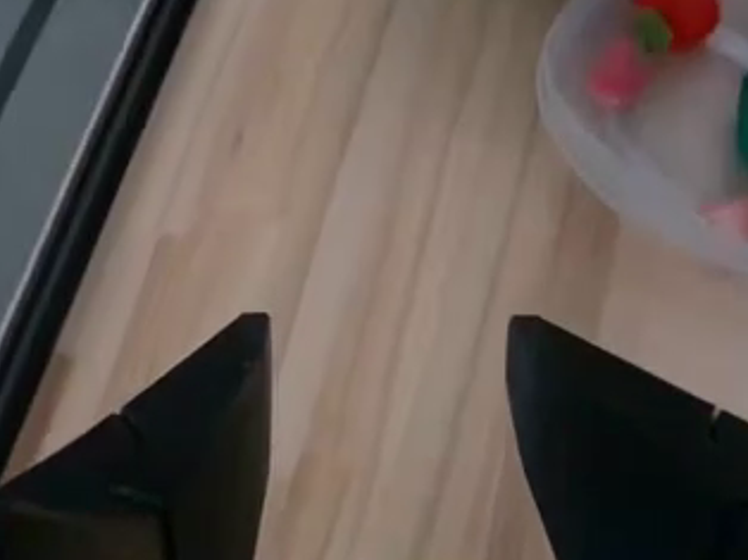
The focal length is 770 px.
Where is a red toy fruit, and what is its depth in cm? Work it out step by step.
Position in the image: (677, 3)
Endpoints: (638, 14), (718, 8)
Span in the image = sqrt((718 - 638)^2 + (14 - 8)^2) = 80 px
Actual span: about 3.8 cm
Distance from the camera = focal length * actual span / span in the image = 770 * 3.8 / 80 = 36.6 cm
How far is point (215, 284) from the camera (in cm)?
41.4
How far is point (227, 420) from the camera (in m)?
0.074
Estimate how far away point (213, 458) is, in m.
0.069
